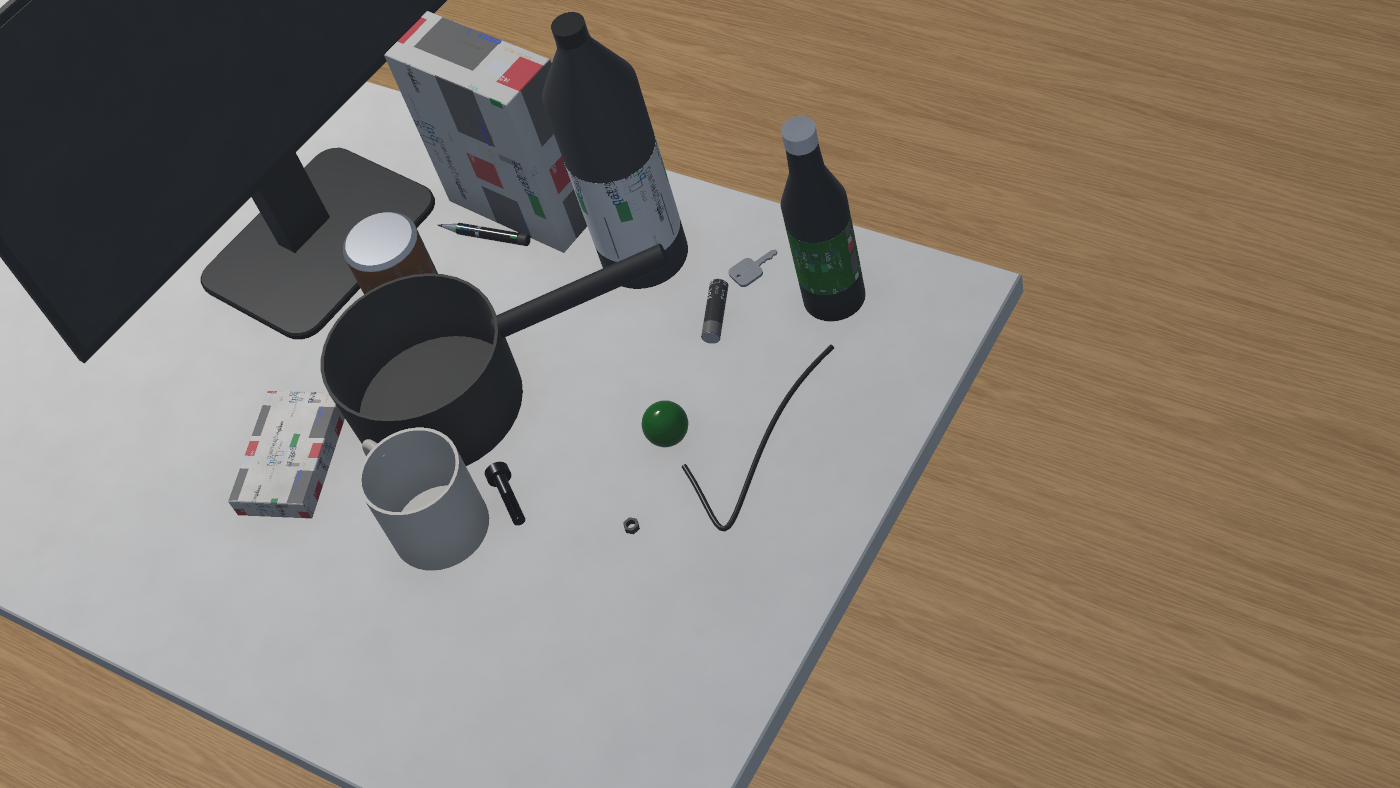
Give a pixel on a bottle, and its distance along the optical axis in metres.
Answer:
(611, 151), 1.675 metres

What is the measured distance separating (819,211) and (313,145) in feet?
2.200

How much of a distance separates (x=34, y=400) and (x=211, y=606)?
35.4 centimetres

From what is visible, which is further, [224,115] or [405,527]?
[224,115]

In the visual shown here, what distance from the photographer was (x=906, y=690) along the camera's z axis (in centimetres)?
221.9

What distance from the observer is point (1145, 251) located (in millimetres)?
2532

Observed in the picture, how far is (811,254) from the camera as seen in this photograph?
5.523 feet

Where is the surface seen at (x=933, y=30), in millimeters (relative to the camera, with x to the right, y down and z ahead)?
(358, -557, 2857)

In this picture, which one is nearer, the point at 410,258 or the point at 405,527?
the point at 405,527

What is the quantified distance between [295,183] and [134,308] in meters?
0.220

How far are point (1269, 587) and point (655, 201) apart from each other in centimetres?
94.3

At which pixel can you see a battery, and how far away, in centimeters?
(714,311), 177.1 centimeters

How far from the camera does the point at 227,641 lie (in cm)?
168.0

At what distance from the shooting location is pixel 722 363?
1.756m

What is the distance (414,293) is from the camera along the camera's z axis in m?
1.784

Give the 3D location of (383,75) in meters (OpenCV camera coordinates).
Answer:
(-0.516, -0.519, 3.039)

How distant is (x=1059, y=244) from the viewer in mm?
2567

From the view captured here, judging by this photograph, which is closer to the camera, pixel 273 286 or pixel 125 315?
pixel 125 315

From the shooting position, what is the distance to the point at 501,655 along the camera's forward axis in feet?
5.302
